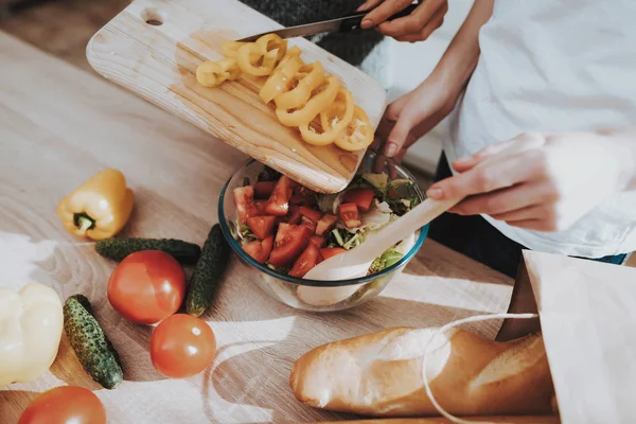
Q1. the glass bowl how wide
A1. Around 7.8 inches

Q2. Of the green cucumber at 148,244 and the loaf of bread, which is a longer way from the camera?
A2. The green cucumber

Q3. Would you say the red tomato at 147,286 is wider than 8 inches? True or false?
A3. False

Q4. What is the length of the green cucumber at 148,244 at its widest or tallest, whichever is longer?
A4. Around 4.7 inches

